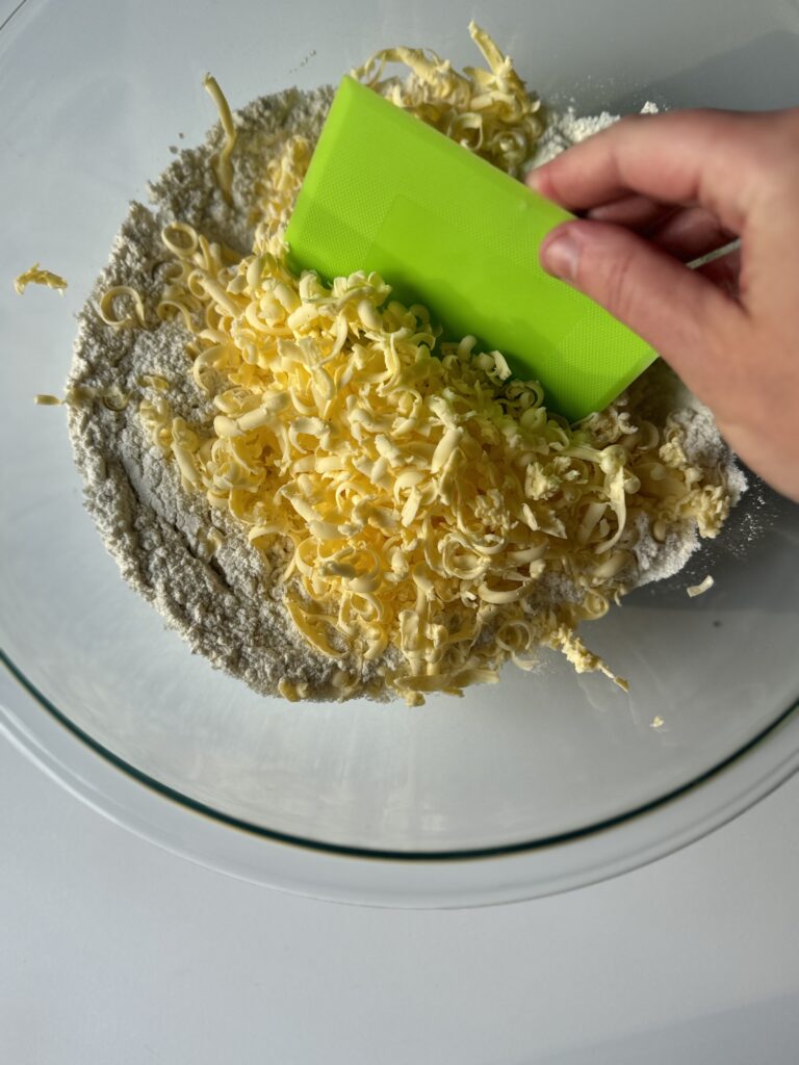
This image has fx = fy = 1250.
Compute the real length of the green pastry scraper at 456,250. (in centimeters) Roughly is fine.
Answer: About 11 centimeters, I think.
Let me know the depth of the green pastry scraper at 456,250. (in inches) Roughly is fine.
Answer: Maybe 14 inches.
